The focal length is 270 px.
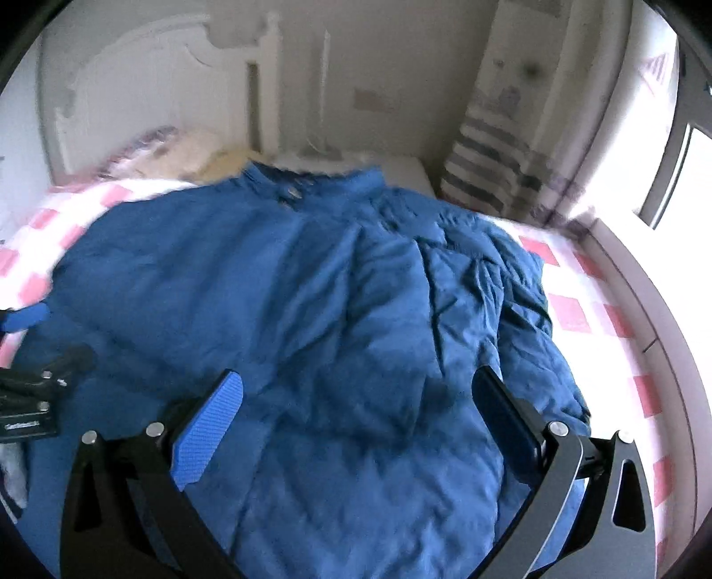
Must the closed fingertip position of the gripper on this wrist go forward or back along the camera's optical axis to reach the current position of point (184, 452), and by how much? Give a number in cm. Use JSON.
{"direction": "back", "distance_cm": 7.1}

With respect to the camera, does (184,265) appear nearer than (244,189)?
Yes

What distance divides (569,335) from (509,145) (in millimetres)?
581

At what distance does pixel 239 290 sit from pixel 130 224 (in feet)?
0.63

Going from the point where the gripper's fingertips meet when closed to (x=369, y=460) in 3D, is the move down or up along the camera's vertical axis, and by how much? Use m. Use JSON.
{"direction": "down", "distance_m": 0.043}

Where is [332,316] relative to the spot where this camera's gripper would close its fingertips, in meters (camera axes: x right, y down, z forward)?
(-0.015, -0.025, 0.027)

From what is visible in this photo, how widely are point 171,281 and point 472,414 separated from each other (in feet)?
0.70

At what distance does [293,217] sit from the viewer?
0.22 meters

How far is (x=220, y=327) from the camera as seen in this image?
6.01 inches

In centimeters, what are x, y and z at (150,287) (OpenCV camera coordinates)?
(-15.6, -0.6, 16.5)

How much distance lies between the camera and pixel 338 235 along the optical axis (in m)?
0.20

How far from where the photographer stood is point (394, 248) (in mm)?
191

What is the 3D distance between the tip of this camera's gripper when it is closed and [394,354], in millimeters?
22

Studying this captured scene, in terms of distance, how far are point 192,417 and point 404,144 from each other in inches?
42.56

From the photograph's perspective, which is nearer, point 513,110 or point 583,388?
point 583,388

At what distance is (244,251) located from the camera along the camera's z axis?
0.19m

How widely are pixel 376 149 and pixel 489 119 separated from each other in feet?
1.60

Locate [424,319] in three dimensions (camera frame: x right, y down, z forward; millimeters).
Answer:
(39, 13, 152)

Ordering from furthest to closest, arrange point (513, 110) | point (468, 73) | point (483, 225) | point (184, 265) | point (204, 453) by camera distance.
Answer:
point (468, 73), point (513, 110), point (483, 225), point (184, 265), point (204, 453)

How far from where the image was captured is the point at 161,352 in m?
0.14

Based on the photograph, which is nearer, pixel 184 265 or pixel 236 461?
pixel 236 461

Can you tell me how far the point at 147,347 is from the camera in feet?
0.46

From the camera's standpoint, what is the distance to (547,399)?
5.02 inches

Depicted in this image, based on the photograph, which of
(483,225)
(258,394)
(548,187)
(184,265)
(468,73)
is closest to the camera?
(258,394)

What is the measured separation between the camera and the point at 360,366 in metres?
0.14

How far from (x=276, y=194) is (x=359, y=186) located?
0.10 meters

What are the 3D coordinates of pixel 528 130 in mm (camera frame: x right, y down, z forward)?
(426, -407, 487)
